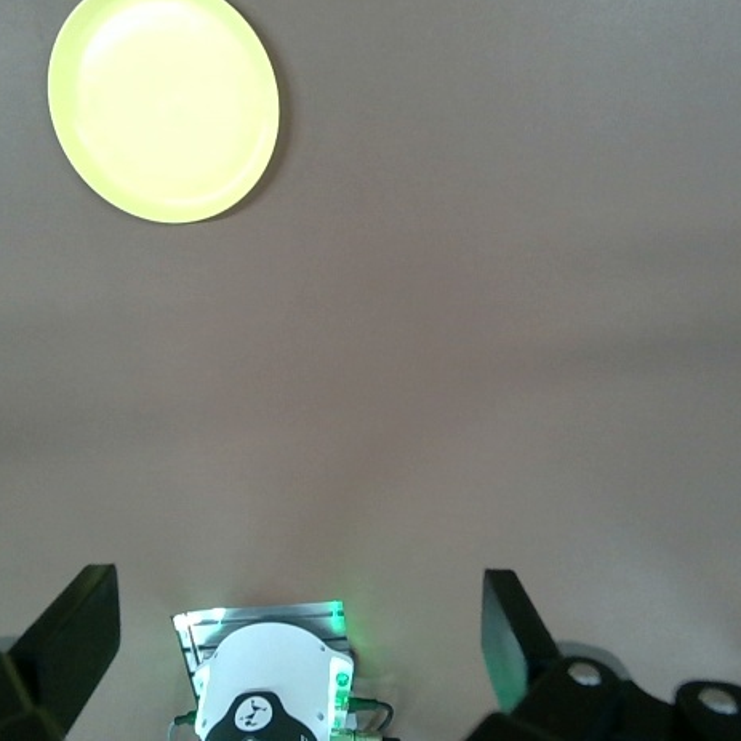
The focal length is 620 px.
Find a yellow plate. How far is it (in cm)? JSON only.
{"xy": [164, 100], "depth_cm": 50.7}
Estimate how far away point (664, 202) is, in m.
0.539
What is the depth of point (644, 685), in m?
0.756
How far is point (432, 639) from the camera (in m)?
0.727
